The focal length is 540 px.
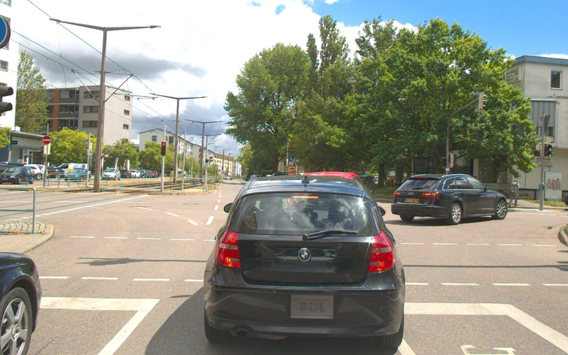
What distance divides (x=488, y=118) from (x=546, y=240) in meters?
24.7

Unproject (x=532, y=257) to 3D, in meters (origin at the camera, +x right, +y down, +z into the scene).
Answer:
(4.49, 1.37, 9.90)

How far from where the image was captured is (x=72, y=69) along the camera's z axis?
107 feet

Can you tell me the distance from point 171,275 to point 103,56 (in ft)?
92.8

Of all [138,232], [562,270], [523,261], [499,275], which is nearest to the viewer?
[499,275]

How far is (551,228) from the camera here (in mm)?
14926

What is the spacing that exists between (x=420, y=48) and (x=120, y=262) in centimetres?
3477

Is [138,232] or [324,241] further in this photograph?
[138,232]

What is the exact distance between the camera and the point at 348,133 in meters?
45.6

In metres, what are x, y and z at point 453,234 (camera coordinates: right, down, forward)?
(4.15, 1.32, 13.37)

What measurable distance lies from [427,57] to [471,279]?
34.9 m

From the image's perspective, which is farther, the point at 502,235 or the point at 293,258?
the point at 502,235

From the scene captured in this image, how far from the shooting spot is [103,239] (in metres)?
11.2

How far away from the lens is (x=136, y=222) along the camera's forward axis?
583 inches

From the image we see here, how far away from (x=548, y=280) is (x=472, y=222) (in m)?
9.40

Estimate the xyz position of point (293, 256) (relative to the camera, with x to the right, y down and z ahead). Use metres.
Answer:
(0.07, 0.57, 4.12)

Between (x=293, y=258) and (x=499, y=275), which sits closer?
(x=293, y=258)

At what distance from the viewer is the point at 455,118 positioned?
113 ft

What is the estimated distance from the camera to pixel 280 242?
4.14 metres

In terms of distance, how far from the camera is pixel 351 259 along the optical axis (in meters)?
4.17

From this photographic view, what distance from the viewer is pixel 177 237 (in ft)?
38.9

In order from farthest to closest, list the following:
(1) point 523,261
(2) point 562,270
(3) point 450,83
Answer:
(3) point 450,83 → (1) point 523,261 → (2) point 562,270

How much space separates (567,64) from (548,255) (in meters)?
38.7
